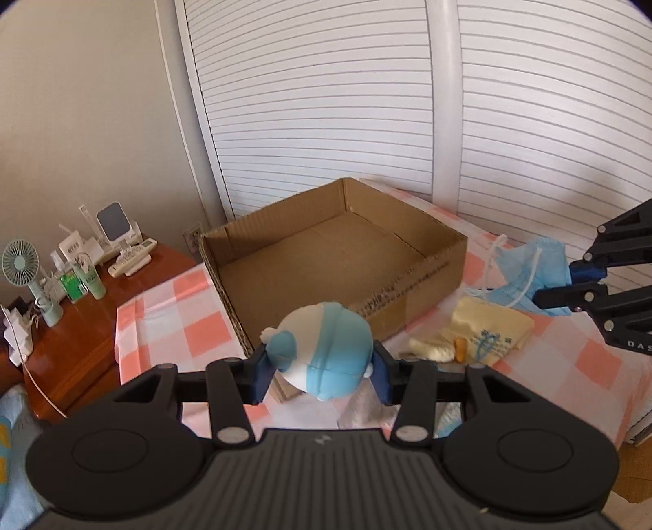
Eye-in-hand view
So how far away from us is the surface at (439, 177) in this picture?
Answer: It's about 50.2 centimetres away.
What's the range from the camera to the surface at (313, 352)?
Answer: Close to 12.2 centimetres.
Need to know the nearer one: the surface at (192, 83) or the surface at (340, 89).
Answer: The surface at (340, 89) is nearer.
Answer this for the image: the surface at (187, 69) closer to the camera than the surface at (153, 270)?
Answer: Nope.
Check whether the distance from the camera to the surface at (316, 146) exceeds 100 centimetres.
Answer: Nope.
